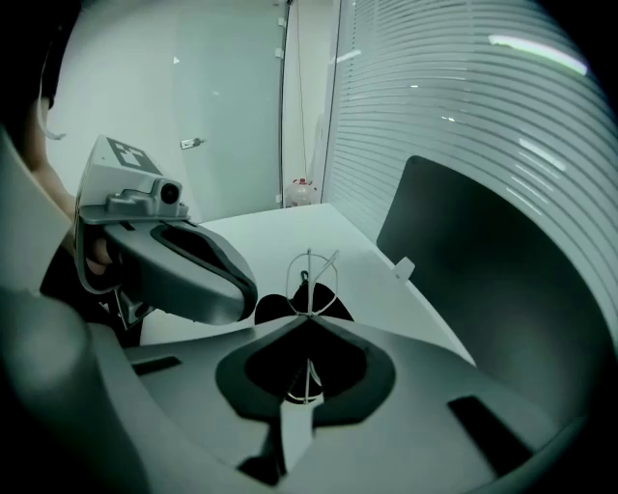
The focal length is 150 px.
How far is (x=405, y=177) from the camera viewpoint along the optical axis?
0.233 meters

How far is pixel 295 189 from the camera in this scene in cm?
153.3

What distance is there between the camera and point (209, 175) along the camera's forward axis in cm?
104.6

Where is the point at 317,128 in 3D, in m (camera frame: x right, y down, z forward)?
(0.081, -1.242, 1.267)

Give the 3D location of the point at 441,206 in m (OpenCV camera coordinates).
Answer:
(0.217, -0.067, 0.186)

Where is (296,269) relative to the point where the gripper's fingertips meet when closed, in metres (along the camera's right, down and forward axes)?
(-0.020, -0.006, 0.207)

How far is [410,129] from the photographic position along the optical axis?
8.41 inches

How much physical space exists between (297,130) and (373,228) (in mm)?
1398

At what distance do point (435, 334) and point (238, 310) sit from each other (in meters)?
0.332

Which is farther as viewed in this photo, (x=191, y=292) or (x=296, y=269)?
(x=296, y=269)

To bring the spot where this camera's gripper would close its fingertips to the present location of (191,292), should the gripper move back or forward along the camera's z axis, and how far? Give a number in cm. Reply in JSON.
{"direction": "back", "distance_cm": 5.6}

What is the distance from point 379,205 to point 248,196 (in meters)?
1.275

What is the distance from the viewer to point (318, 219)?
46.7cm

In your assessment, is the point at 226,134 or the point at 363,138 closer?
the point at 363,138

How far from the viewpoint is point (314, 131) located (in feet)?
4.206

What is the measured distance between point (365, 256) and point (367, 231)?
0.099 metres

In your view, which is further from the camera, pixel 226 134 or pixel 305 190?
pixel 305 190

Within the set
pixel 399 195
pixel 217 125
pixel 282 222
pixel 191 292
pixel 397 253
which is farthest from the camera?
pixel 217 125

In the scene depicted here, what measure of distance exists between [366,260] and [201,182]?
144.6 cm

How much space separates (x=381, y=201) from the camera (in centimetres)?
34.1

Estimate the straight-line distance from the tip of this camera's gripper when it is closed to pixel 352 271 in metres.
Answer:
0.232

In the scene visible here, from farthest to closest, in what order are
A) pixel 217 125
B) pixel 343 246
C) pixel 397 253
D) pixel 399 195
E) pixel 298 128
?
1. pixel 298 128
2. pixel 217 125
3. pixel 343 246
4. pixel 397 253
5. pixel 399 195

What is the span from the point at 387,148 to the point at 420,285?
0.315m

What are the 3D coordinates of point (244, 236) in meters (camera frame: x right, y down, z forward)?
(-0.182, -0.031, 0.389)

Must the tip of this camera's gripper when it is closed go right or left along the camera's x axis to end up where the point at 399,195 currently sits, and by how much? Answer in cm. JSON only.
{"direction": "right", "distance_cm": 18.7}

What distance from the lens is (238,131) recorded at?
3.010 ft

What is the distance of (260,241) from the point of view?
377 mm
